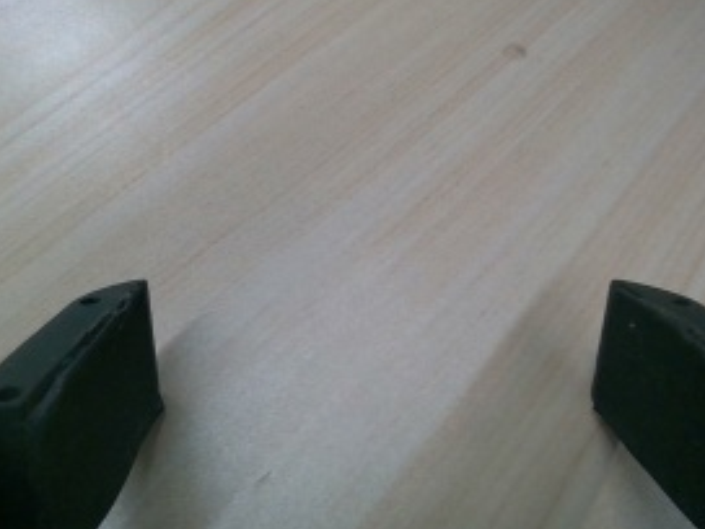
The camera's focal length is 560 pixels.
Which is nearer to the camera, would you say: point (576, 81) or point (641, 449)?

Point (641, 449).

is point (550, 99) further away than 0.22 m from cam

Nope.

Is the separation between point (6, 86) and the camera under 0.2 m?

Yep.

How far into the scene is point (117, 120), counting from the camera, in metres? A rough figure will do.

0.14 m.

